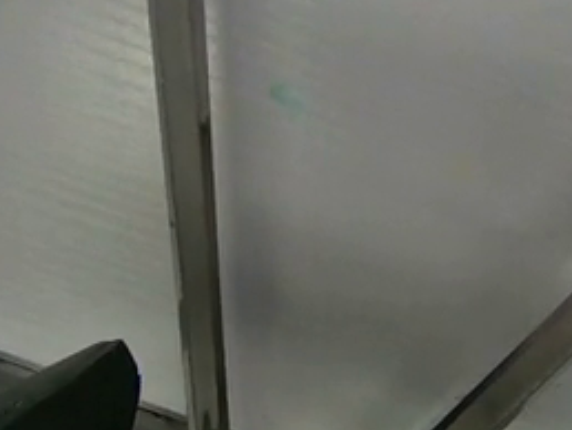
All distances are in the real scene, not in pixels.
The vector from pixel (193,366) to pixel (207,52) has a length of 7 centimetres.
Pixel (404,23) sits 16 centimetres from the camera.
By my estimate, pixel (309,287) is 18 centimetres from the camera.
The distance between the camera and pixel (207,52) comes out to 16 centimetres.
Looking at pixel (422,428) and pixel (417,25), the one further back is pixel (422,428).
